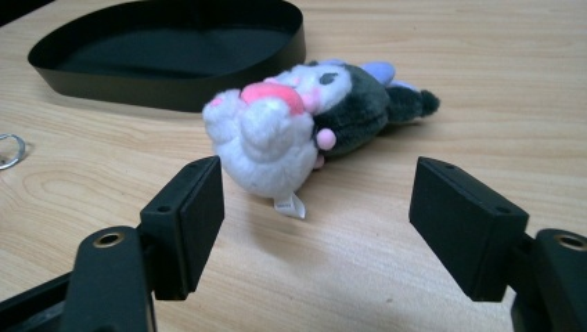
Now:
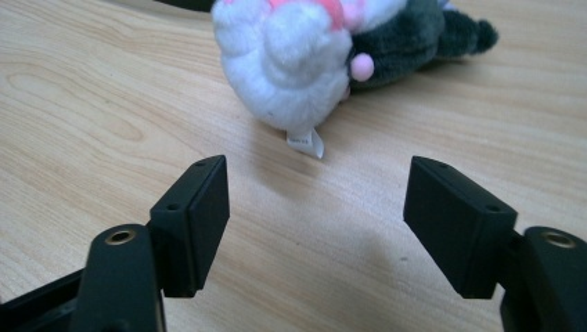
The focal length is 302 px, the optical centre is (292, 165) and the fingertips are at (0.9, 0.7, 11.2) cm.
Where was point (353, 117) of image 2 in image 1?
[331, 181]
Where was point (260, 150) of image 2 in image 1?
[253, 218]
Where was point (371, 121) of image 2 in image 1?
[347, 181]
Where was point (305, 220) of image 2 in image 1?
[296, 275]
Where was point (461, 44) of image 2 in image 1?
[408, 111]
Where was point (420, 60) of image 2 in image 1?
[374, 127]
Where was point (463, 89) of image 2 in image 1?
[422, 145]
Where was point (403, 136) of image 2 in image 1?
[376, 191]
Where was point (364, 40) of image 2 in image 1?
[324, 119]
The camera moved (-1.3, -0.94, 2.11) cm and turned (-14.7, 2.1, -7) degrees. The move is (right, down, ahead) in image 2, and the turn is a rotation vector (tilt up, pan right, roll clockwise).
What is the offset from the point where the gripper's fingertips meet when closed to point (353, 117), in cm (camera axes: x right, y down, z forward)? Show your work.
Same point in image 1: (331, 181)
Lens distortion: small
Without the rotation = (331, 181) rotated by (14.7, -2.1, 7) degrees = (323, 107)
Disparity in x = 323 - 353 = -30 px
Pixels from centre = 323 - 292 = 31 px
Depth = (focal length * move right - pixels from centre * move ahead) / disparity = (302 * (-1.3) - 31 * 2.11) / (-30) = (-392.6 - 65.41) / (-30) = -458.01 / (-30) = 15.3 cm
Right of the camera = (x - centre x) * depth / focal length = (353 - 292) * 15.3 / 302 = 3.1 cm
Down from the camera = (y - centre y) * depth / focal length = (117 - 165) * 15.3 / 302 = -2.4 cm
Offset = (right, down, depth) - fingertips = (3.1, -2.4, 15.3) - (0.9, 0.7, 11.2) = (2.2, -3.1, 4.1) cm
Would the fingertips close on that exact spot? no
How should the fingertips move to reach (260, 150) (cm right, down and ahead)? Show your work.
Same point in image 1: (253, 218)
Lens distortion: small
Without the rotation = (253, 218) rotated by (14.7, -2.1, 7) degrees = (241, 134)
Disparity in x = 241 - 260 = -19 px
Pixels from centre = 241 - 292 = -51 px
Depth = (focal length * move right - pixels from centre * move ahead) / disparity = (302 * (-1.3) - (-51) * 2.11) / (-19) = (-392.6 - (-107.61)) / (-19) = -284.99 / (-19) = 15.0 cm
Right of the camera = (x - centre x) * depth / focal length = (260 - 292) * 15.0 / 302 = -1.6 cm
Down from the camera = (y - centre y) * depth / focal length = (150 - 165) * 15.0 / 302 = -0.7 cm
Offset = (right, down, depth) - fingertips = (-1.6, -0.7, 15.0) - (0.9, 0.7, 11.2) = (-2.5, -1.4, 3.8) cm
Would the fingertips close on that exact spot? no
